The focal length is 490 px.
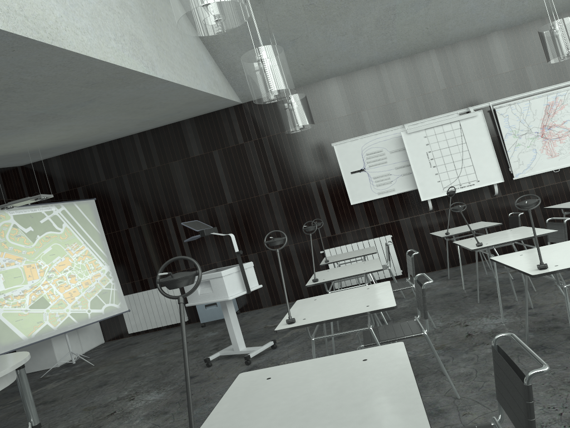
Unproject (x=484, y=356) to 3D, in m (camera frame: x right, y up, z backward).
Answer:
(1.40, -1.00, -3.47)

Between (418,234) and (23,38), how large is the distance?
6.16 metres

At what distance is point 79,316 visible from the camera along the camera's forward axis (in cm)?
689

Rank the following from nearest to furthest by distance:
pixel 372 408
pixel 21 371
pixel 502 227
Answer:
pixel 372 408
pixel 21 371
pixel 502 227

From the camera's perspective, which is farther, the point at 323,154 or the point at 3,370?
the point at 323,154

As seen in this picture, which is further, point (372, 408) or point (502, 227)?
point (502, 227)

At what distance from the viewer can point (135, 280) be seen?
8233 mm

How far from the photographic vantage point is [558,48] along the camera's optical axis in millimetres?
5177

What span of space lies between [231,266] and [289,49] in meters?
3.39

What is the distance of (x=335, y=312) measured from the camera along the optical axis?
2869 mm

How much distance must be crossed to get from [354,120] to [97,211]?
4208 mm

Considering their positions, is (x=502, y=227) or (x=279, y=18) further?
(x=502, y=227)

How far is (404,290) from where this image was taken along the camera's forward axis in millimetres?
6563

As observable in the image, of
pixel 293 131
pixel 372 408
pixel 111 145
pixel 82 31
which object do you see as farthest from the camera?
pixel 111 145

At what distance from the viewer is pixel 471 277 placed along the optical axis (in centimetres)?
634

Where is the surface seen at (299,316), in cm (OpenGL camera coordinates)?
(9, -63, -303)

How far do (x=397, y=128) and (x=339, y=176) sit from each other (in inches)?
44.8

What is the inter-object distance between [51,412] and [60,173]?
187 inches

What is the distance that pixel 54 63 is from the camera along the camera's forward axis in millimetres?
3020

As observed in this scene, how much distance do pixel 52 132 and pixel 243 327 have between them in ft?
11.2

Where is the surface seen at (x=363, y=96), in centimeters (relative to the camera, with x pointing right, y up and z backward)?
(121, 181, -764)

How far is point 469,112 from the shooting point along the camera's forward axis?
291 inches

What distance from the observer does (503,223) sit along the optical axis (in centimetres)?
732
